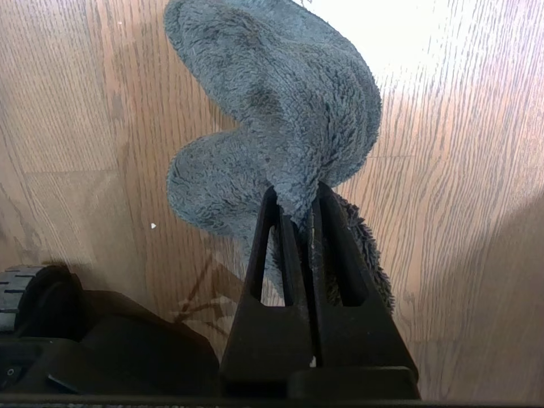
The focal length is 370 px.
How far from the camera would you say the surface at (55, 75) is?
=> Approx. 42.6 cm.
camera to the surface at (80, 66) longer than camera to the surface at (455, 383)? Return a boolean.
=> False
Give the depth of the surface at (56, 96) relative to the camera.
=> Approx. 43.6 cm.
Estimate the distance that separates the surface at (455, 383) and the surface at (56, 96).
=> Approx. 76.5 cm.
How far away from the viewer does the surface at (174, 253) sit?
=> Approx. 52.7 cm.
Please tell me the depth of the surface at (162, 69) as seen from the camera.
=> Approx. 42.2 cm.
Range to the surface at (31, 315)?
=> Approx. 44.6 cm.
